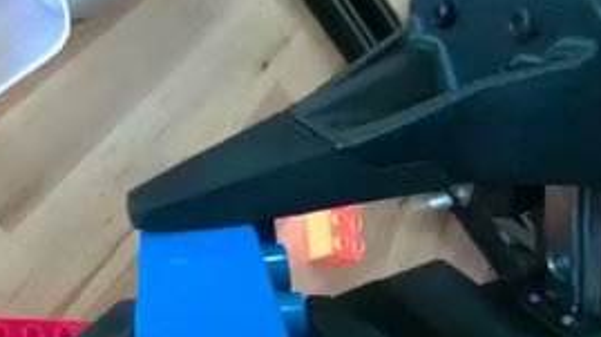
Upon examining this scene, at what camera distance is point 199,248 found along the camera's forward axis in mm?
123

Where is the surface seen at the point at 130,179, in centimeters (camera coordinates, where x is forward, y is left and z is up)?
(39.2, 9.4, -0.6)

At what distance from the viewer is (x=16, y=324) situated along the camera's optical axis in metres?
0.292

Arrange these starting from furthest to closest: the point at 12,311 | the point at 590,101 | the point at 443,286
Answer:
the point at 12,311
the point at 443,286
the point at 590,101

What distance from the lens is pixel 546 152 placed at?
0.147 metres

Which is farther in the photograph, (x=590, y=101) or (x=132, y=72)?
(x=132, y=72)

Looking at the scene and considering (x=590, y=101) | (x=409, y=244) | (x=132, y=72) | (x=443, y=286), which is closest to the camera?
(x=590, y=101)

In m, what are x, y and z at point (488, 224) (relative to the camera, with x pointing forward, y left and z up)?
(0.651, -0.154, -0.048)

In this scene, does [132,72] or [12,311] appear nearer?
[12,311]

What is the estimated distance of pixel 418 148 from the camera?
14.2cm

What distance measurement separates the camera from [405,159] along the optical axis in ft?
0.468

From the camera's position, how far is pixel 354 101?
149mm

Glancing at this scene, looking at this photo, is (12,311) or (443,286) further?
(12,311)

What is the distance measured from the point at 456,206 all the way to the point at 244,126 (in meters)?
0.242

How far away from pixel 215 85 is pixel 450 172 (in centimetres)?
33.8

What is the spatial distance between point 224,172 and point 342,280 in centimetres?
37.8

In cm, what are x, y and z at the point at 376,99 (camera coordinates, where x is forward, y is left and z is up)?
(15.0, -1.4, 1.4)

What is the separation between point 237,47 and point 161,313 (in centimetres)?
41.6

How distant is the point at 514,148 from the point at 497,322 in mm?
38

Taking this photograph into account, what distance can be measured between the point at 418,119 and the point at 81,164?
26.6 centimetres

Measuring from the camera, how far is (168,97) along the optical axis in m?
0.434

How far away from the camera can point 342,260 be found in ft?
1.610

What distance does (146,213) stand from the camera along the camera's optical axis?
132mm
